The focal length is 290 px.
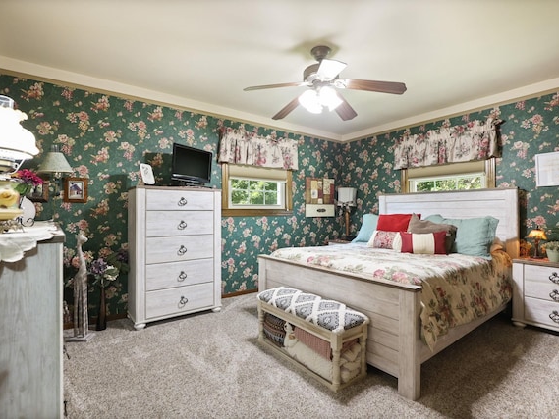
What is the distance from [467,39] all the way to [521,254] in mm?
2305

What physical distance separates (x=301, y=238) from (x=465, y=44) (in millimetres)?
3070

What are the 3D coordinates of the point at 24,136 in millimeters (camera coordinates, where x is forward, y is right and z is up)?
(1222, -1093, 311)

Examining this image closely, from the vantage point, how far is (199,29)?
7.00ft

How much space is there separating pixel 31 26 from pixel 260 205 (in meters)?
2.93

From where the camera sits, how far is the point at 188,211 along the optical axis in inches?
120

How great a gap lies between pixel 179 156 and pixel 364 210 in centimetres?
301

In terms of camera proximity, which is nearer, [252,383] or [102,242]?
[252,383]

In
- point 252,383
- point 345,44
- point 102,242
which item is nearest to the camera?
point 252,383

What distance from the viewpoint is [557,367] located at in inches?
83.5

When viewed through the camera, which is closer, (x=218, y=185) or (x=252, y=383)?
(x=252, y=383)

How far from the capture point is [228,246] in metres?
3.82

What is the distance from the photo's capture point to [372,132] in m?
4.66

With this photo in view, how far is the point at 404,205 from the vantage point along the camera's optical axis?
4.08m

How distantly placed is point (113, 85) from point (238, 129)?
4.94ft

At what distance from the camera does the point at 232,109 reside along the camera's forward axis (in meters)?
3.85

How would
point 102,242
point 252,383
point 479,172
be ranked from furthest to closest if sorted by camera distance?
1. point 479,172
2. point 102,242
3. point 252,383

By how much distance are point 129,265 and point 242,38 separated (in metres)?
2.40

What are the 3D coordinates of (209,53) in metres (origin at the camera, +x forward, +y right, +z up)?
(2.45, -0.59, 1.32)

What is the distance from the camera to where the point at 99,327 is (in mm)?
2733

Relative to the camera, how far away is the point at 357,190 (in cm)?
488

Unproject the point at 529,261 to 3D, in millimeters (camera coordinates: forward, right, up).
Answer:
(2856, 2393, -500)

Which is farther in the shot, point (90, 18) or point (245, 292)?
point (245, 292)
